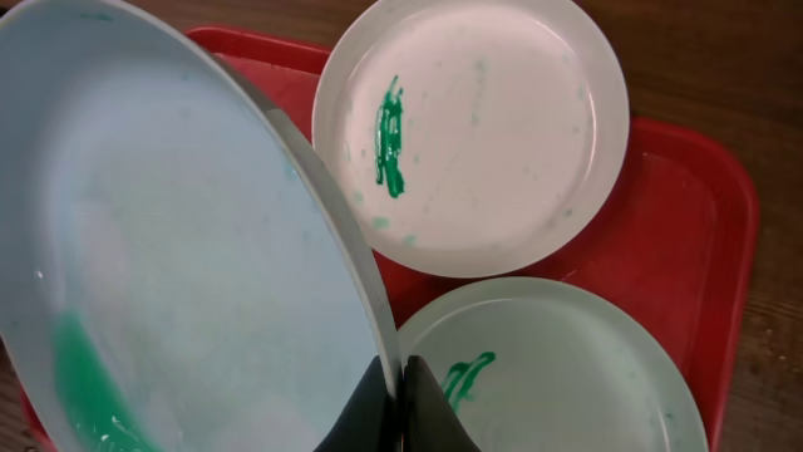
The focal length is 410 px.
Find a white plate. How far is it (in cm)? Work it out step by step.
Location: (503, 69)
Opposite edges: (314, 138), (626, 138)
Apparent span = 626 - 314 = 312 px
Real span ≈ 18.6 cm
Distance from the camera = focal length · real span / apparent span = 410 · 18.6 / 312 = 24.4 cm
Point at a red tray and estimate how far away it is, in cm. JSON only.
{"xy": [659, 256], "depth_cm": 24.6}
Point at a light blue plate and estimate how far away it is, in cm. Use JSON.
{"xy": [185, 250], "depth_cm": 12.9}
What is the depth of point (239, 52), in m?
0.30
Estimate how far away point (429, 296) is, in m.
0.25
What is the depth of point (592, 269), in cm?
24.9
